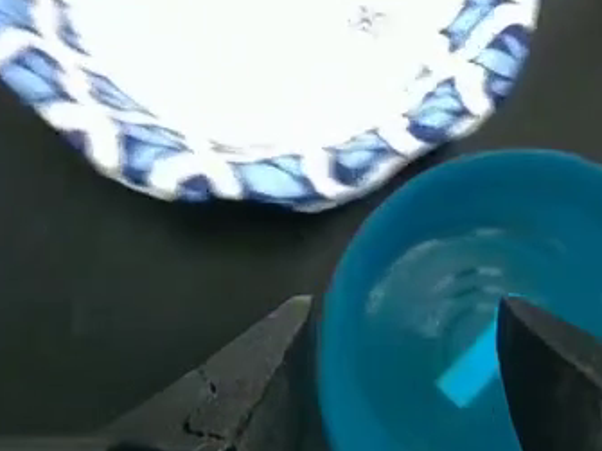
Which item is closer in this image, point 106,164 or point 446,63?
point 106,164

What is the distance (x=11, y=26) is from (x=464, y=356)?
168 millimetres

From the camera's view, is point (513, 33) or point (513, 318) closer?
point (513, 318)

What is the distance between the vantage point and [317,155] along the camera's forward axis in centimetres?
16.3

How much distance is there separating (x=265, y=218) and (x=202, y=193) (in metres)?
0.045

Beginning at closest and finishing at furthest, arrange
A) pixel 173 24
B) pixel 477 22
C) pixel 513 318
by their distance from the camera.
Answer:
pixel 513 318, pixel 477 22, pixel 173 24

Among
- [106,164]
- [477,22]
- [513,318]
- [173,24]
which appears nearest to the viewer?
[513,318]

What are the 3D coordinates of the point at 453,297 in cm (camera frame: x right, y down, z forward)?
(5.2, 2.4, 19.3)

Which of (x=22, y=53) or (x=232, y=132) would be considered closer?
(x=22, y=53)

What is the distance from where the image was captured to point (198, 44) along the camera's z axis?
206 mm

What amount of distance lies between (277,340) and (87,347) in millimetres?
128

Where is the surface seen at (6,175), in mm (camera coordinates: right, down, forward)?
(-96, -17, 200)

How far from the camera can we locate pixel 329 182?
0.160m

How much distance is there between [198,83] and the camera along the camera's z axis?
204mm

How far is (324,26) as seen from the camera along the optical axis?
20.9cm

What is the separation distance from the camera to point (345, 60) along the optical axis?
0.678 ft

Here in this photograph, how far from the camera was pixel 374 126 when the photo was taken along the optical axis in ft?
0.579

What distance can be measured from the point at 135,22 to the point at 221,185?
0.278 ft

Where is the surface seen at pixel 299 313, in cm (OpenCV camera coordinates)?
(0.0, 1.4, 9.6)

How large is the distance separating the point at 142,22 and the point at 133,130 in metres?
0.062

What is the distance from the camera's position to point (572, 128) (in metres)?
0.210

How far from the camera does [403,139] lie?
0.163m

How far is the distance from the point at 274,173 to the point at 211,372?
0.091 meters
